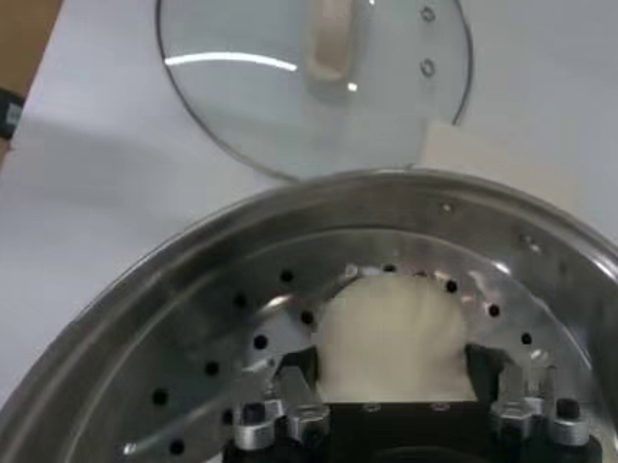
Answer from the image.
est. distance the spot at (416, 210) to the bun @ (391, 336): 0.062 m
est. distance the spot at (559, 447) to the spot at (579, 329): 0.133 m
est. distance the spot at (265, 119) to the spot at (62, 292): 0.206 m
est. distance the spot at (560, 112) to the spot at (246, 271): 0.388 m
